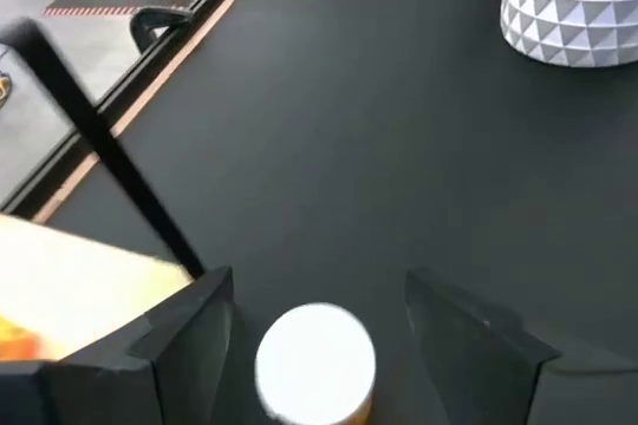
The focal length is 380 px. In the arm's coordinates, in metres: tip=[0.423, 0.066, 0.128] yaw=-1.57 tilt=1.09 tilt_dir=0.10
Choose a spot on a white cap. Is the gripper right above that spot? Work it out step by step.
White cap: pixel (314, 354)
Spot straight below the gripper: (334, 341)
Gap right in the picture ≈ -0.008 m
Gap up in the picture ≈ -0.005 m
Picture right, in the arm's axes = (cos(yaw), sin(yaw)) = (cos(-1.57), sin(-1.57)) = (0.001, -1.000)
Picture up, in the arm's axes = (-sin(yaw), cos(yaw)) = (1.000, 0.001)
Move = gap right * picture right + gap up * picture up = -0.008 * (0.001, -1.000) + (-0.005) * (1.000, 0.001) = (-0.005, 0.008) m
Goal = tip + move = (0.423, 0.066) + (-0.005, 0.008) = (0.418, 0.074) m
Length of the move = sqrt((-0.005)^2 + 0.008^2) = 0.009 m
Lined up (within 0.02 m)? 0.009 < 0.02, so yes
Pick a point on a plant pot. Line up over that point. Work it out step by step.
Plant pot: pixel (572, 33)
Spot straight below the gripper: (334, 341)
Gap right in the picture ≈ 0.191 m
Gap up in the picture ≈ 0.226 m
Picture right, in the arm's axes = (cos(yaw), sin(yaw)) = (cos(-1.57), sin(-1.57)) = (0.001, -1.000)
Picture up, in the arm's axes = (-sin(yaw), cos(yaw)) = (1.000, 0.001)
Move = gap right * picture right + gap up * picture up = 0.191 * (0.001, -1.000) + 0.226 * (1.000, 0.001) = (0.226, -0.191) m
Goal = tip + move = (0.423, 0.066) + (0.226, -0.191) = (0.649, -0.125) m
Length of the move = sqrt(0.226^2 + (-0.191)^2) = 0.296 m
Lined up to begin with (within 0.02 m)? 0.296 >= 0.02, so no
